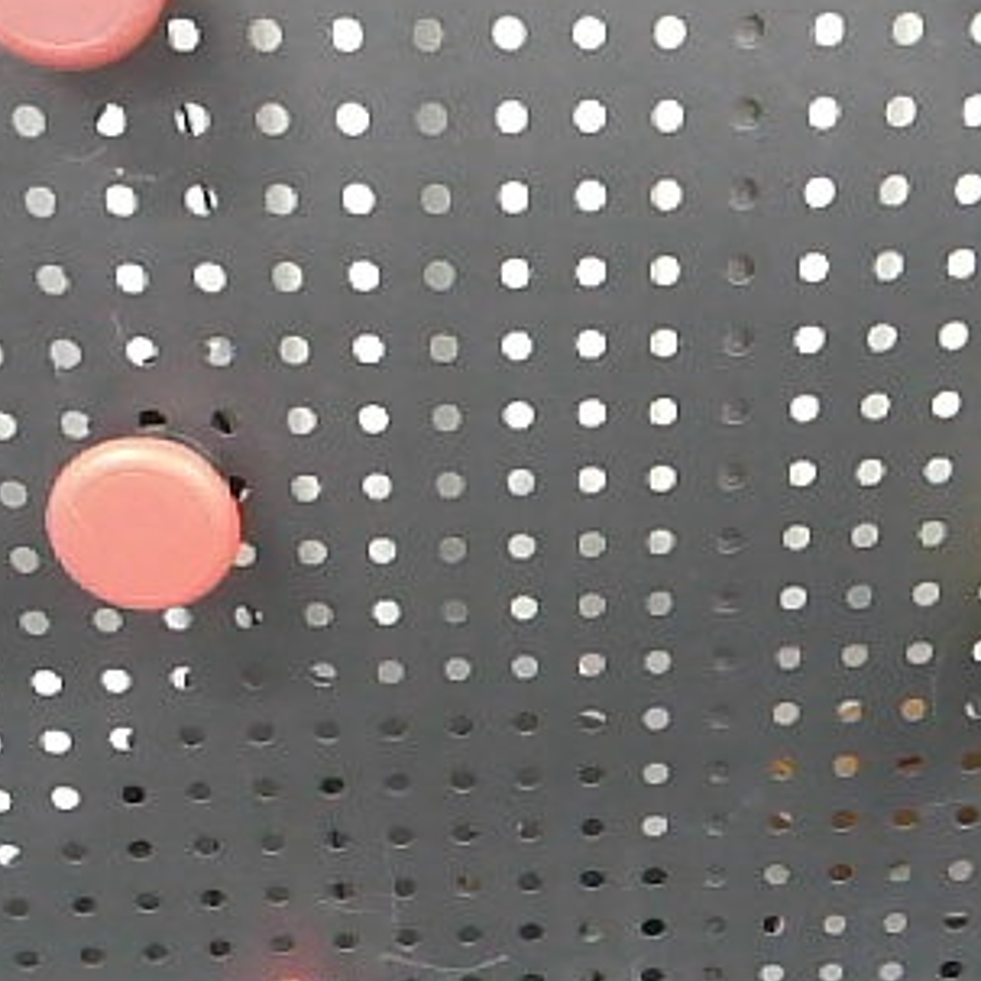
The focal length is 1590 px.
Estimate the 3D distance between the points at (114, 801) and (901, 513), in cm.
19.9
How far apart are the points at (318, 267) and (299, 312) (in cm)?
1.1
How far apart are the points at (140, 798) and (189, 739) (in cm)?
2.0
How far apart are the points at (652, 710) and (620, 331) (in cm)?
9.4
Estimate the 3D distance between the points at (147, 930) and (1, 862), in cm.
3.9
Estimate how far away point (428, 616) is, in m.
0.369
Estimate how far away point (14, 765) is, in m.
0.380
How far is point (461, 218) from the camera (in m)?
0.329
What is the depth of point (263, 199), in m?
0.324
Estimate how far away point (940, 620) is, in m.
0.377
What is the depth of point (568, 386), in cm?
34.6
